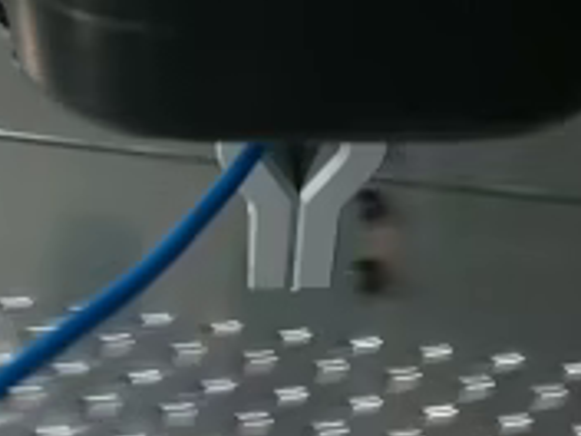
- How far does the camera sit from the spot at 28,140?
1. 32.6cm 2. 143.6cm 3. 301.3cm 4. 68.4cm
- 1.
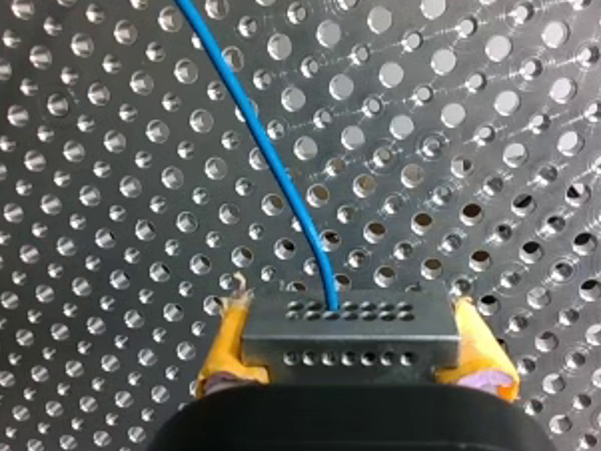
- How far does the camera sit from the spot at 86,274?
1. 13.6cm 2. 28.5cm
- 2.
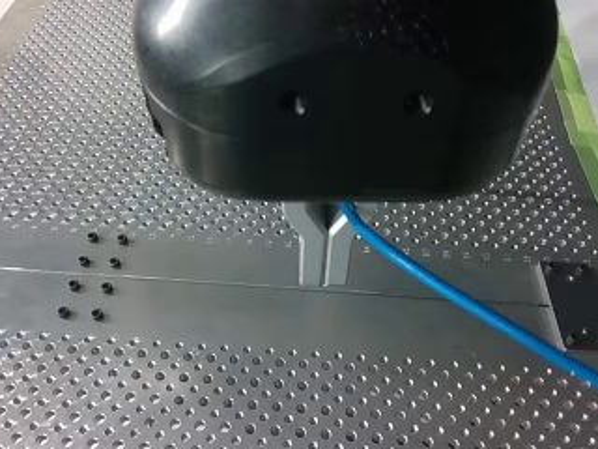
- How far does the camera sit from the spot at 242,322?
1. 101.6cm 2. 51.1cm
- 2.
